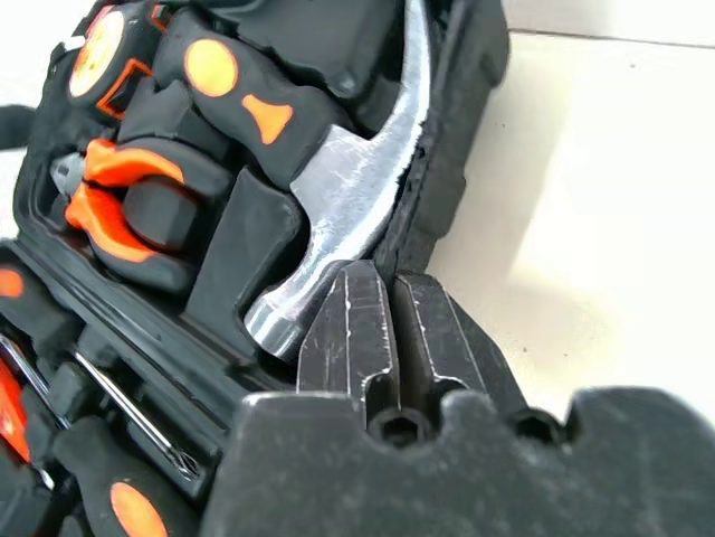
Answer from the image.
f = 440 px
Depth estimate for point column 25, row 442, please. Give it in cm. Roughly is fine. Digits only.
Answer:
17
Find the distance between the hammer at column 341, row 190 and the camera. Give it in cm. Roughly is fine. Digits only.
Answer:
10
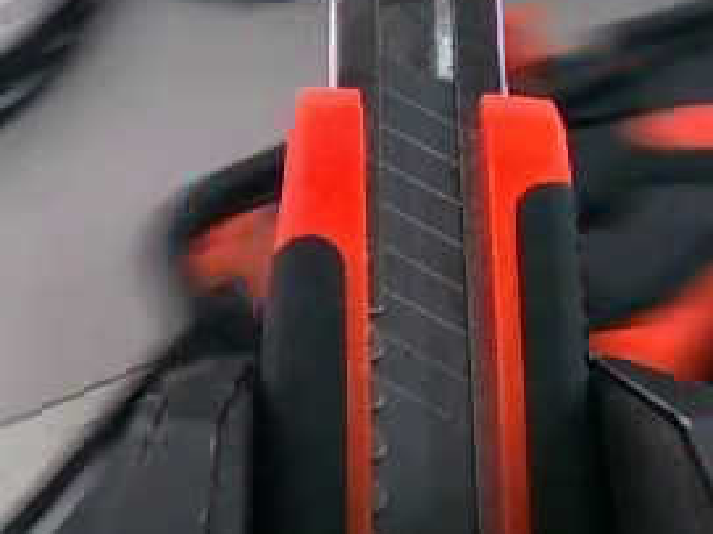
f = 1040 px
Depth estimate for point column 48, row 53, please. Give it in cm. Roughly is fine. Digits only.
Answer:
33
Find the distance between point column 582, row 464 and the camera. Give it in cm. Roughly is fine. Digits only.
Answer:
8
